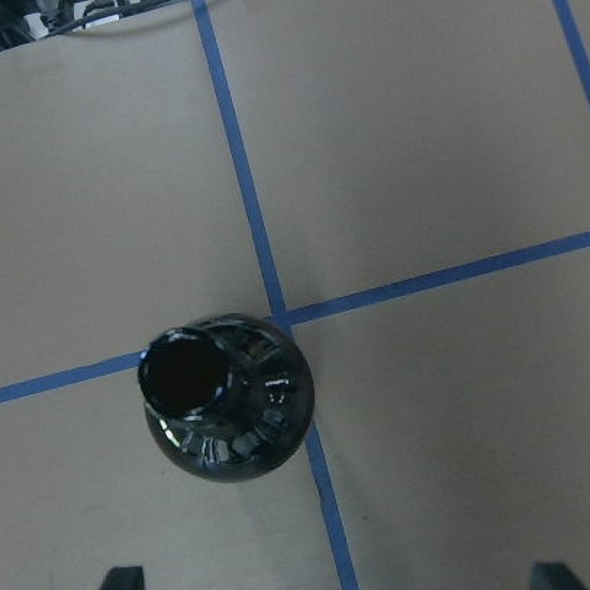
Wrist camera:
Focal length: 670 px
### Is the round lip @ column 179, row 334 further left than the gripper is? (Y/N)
Y

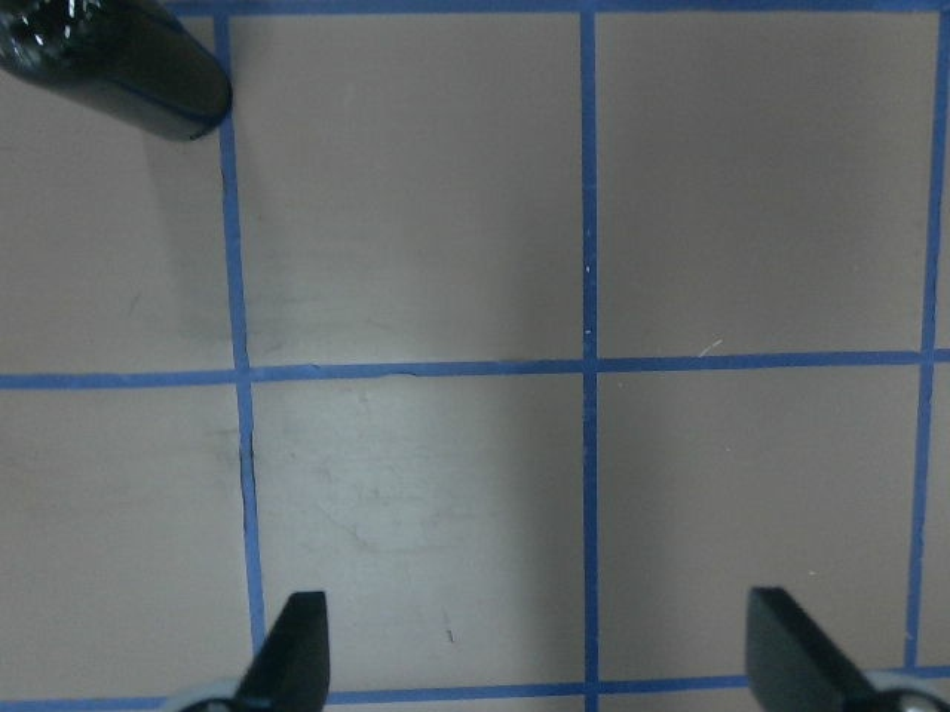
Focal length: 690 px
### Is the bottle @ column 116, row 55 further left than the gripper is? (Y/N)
Y

